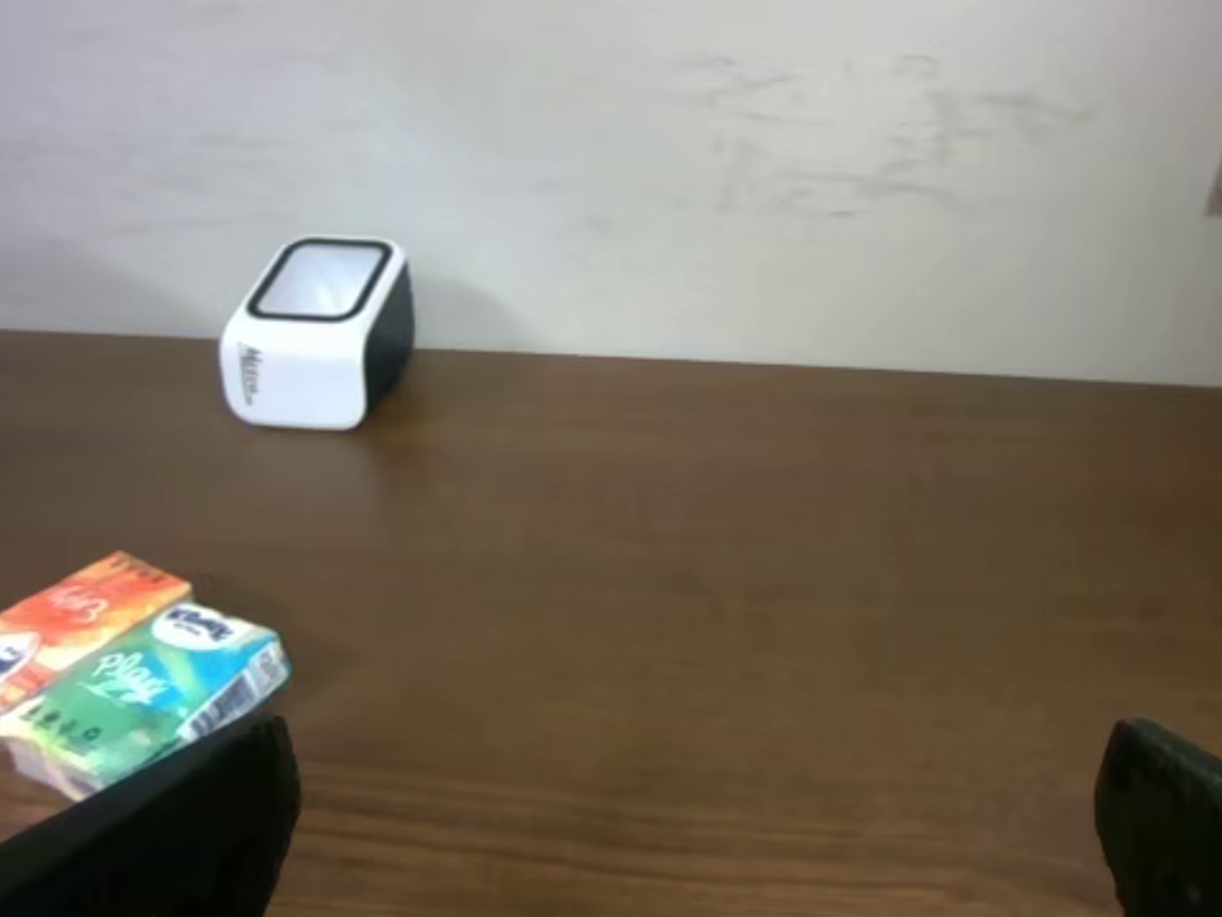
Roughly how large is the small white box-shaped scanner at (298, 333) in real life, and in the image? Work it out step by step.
Actual size ≈ 11.7 cm
Opposite edges: (225, 333), (413, 333)
Size in pixels = 413 - 225 = 188 px
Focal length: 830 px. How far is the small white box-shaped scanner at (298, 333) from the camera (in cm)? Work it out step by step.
Depth = focal length * actual size / size in pixels = 830 * 11.7 / 188 = 51.7 cm
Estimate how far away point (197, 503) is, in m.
0.44
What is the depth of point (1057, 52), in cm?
52.6
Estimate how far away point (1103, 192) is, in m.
0.57
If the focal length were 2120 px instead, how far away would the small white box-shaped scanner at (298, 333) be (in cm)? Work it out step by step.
Depth = focal length * actual size / size in pixels = 2120 * 11.7 / 188 = 131.9 cm
